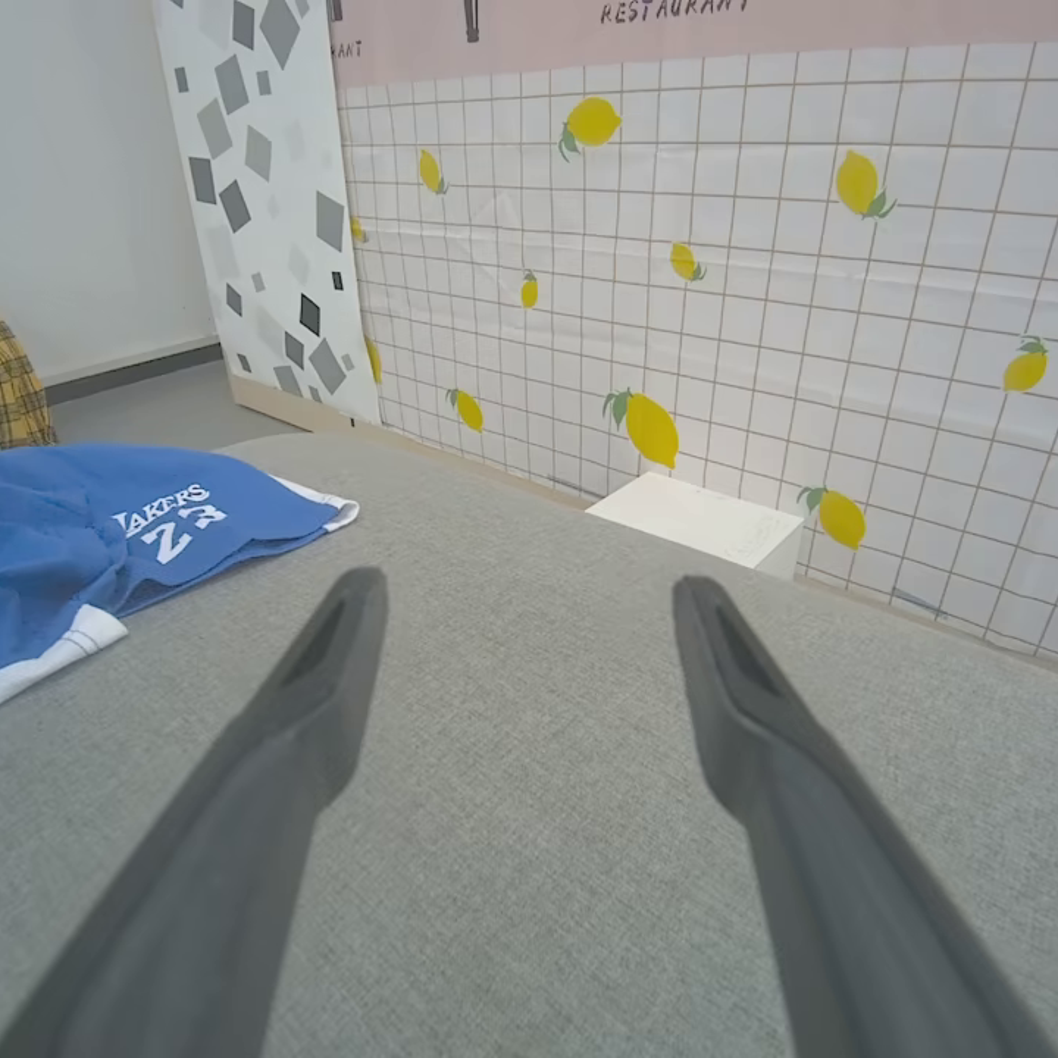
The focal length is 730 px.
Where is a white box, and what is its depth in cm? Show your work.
Location: (694, 520)
Edge pixels: (613, 493), (795, 548)
Size in pixels = sqrt((795 - 613)^2 + (548 - 493)^2) = 190 px
Real size ≈ 22.5 cm
Distance = focal length * real size / size in pixels = 730 * 22.5 / 190 = 86.4 cm
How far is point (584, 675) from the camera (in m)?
0.295
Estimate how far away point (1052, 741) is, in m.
0.262
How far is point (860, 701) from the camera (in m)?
0.281
